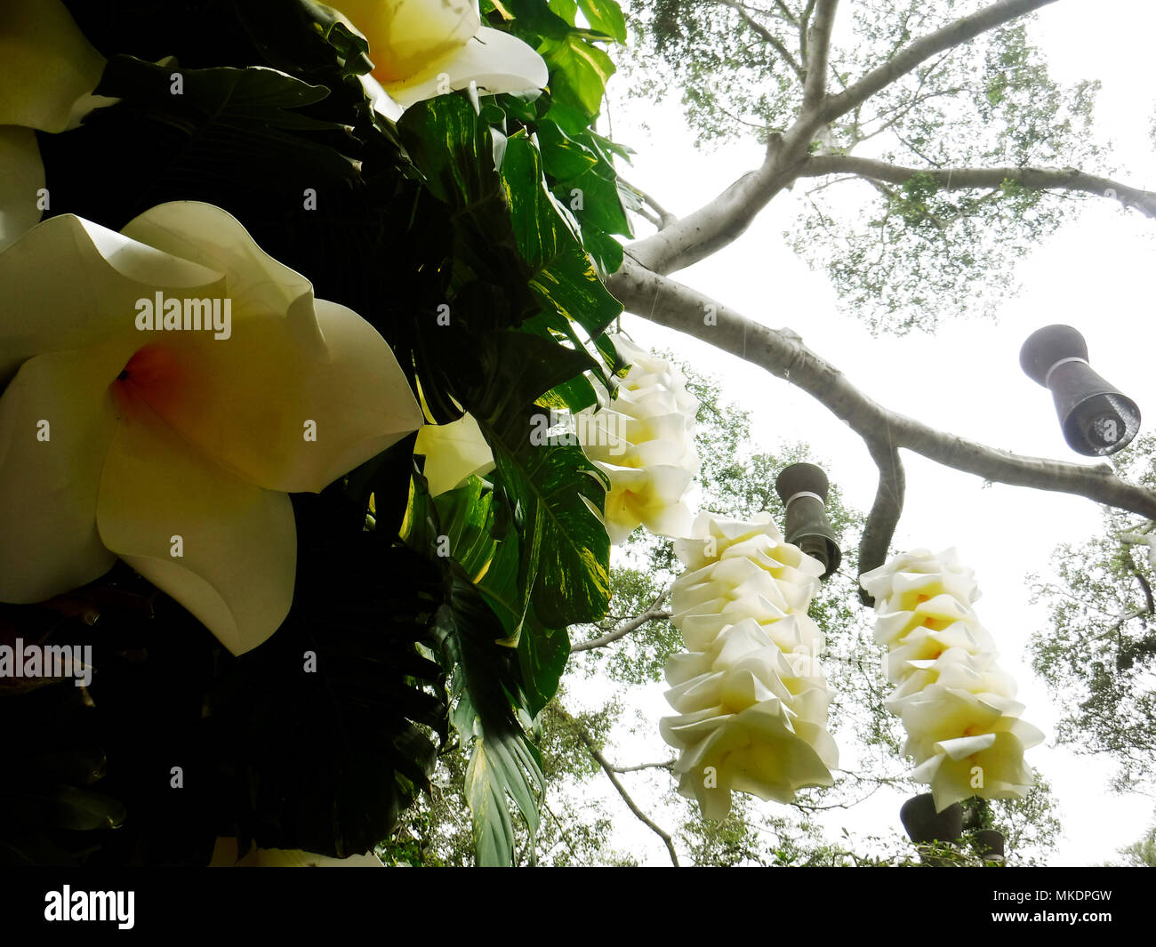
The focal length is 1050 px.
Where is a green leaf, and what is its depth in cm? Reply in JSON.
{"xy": [488, 724], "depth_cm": 156.6}
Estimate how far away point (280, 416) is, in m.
0.96
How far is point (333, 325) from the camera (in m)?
0.93
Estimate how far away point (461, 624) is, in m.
1.61
